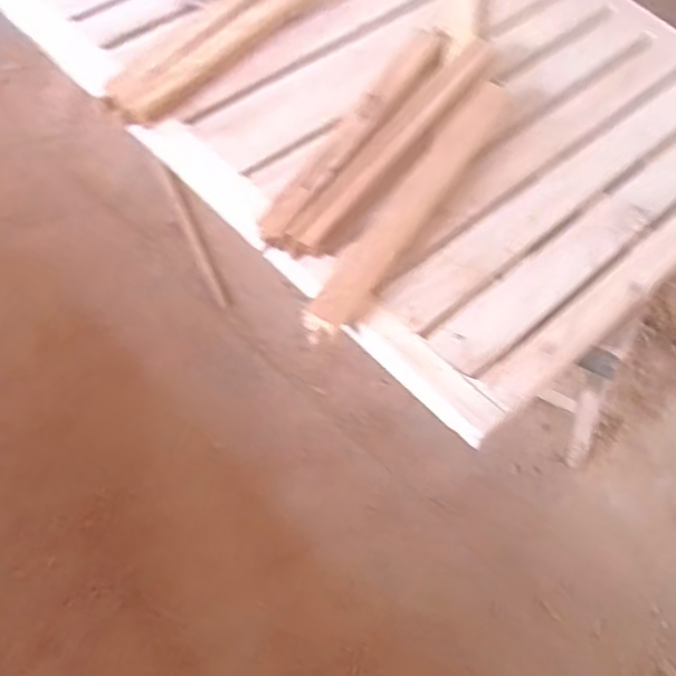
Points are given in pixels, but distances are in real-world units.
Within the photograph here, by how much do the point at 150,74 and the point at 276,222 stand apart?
0.407 metres

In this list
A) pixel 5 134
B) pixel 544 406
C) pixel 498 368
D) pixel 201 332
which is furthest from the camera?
pixel 5 134

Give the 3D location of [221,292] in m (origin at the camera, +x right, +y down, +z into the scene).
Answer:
(-0.285, -0.103, 1.819)

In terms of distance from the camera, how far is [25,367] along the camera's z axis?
5.733ft

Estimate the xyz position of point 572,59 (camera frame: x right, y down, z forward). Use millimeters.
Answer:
(493, -564, 1417)

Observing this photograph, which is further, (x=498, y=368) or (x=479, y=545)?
(x=479, y=545)

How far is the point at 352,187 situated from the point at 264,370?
62.7 centimetres

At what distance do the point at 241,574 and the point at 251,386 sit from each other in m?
0.463

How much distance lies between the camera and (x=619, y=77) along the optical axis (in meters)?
1.400

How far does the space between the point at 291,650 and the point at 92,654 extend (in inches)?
15.47

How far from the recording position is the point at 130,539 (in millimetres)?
1455

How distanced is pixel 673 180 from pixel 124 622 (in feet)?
4.575

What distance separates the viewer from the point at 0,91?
2243 mm

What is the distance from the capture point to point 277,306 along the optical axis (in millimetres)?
1773

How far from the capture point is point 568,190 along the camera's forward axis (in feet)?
4.123

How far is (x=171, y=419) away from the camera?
1.607m

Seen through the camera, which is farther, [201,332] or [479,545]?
[201,332]

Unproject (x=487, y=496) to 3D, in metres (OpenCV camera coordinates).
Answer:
(0.356, 0.376, 1.504)

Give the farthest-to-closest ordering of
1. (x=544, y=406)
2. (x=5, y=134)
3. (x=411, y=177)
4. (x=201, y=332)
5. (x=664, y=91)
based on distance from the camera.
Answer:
1. (x=5, y=134)
2. (x=201, y=332)
3. (x=544, y=406)
4. (x=664, y=91)
5. (x=411, y=177)

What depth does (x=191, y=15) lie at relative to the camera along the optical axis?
4.831ft

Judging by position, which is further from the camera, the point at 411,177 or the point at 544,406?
the point at 544,406

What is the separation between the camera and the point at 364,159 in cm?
123.9

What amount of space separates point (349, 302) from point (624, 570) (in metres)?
0.911
